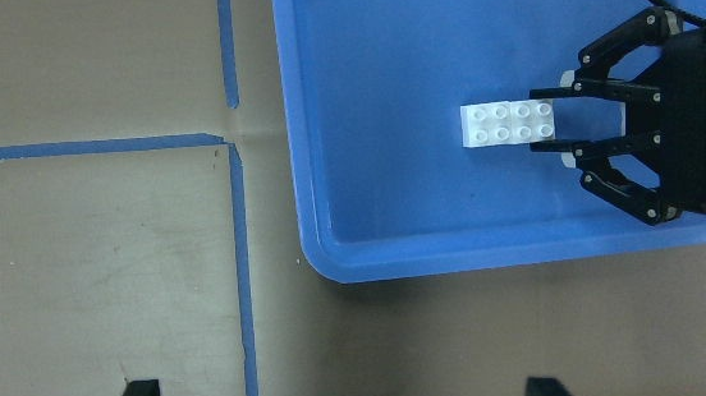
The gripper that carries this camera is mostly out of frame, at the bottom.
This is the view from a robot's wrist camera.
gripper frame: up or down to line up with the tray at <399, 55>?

up

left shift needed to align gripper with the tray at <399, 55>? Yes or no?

no

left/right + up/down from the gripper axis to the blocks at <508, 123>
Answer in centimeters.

right: 14.2 cm, up: 6.2 cm

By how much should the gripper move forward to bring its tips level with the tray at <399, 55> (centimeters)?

31.8 cm

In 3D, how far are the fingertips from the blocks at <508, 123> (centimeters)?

33.4 cm

